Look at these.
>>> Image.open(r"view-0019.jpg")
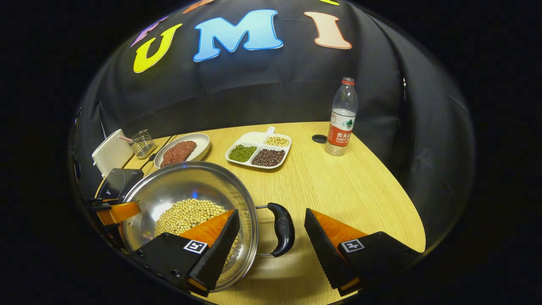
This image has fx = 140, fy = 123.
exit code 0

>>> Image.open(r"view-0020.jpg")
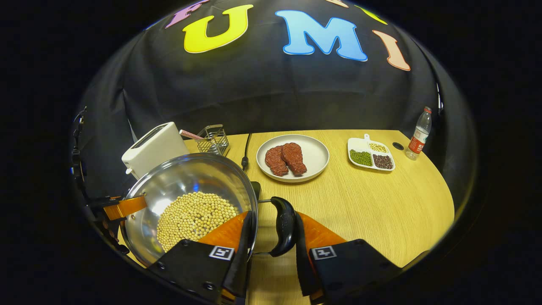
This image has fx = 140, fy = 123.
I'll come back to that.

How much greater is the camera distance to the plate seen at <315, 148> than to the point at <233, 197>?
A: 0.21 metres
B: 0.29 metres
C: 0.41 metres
A
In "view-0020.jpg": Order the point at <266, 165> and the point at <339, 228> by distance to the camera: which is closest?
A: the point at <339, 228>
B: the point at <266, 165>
A
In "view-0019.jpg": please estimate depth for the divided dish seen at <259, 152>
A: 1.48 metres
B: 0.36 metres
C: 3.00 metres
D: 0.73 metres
B
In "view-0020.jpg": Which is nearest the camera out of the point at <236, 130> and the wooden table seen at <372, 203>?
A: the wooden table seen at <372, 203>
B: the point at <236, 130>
A
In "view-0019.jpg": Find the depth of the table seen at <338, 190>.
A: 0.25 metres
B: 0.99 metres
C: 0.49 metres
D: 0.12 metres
A
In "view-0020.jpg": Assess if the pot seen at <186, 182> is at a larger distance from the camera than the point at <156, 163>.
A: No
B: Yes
A
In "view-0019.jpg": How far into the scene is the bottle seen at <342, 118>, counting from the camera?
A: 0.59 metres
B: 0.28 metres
B
